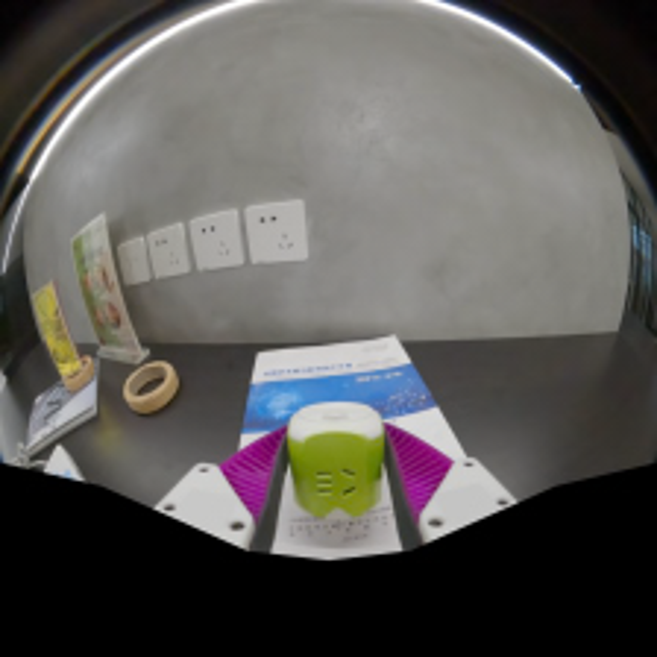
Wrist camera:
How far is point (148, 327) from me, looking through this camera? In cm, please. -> 46.0
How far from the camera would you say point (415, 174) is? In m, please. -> 0.299
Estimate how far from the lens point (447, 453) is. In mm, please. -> 207
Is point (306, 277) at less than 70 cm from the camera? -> yes
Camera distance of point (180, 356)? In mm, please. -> 433
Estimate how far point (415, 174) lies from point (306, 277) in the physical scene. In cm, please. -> 22.5
